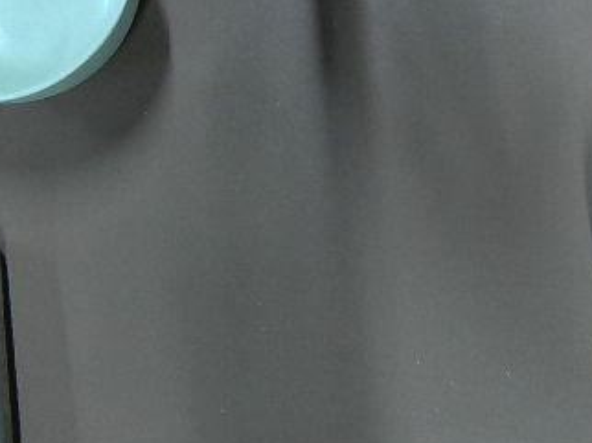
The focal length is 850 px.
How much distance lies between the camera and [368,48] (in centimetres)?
42.5

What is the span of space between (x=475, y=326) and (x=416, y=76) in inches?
4.98

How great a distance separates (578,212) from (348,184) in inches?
4.41

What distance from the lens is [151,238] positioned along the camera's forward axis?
1.426 feet

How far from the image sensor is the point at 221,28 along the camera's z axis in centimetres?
43.8

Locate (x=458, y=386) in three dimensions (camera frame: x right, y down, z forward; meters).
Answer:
(0.078, 0.079, 0.403)

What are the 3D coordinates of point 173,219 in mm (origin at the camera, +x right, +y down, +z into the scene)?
(-61, -1, 433)

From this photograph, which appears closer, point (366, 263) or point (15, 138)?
point (366, 263)

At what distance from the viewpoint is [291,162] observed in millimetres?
426

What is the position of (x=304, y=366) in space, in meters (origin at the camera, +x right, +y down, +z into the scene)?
(0.004, 0.071, 0.416)

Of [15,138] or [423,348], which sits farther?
[15,138]

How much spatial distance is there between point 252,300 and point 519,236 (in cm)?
13.4

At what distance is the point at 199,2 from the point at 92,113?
7.9 cm

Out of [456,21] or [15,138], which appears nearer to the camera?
[456,21]

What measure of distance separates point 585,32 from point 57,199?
0.28m

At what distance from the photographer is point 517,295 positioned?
40.2 cm

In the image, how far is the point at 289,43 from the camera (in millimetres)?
432

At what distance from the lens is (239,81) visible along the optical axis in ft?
1.43

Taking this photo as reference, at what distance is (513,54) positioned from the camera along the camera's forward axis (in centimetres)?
41.2

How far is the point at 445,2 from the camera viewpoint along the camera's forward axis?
420 mm

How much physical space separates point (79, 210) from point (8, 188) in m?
0.04
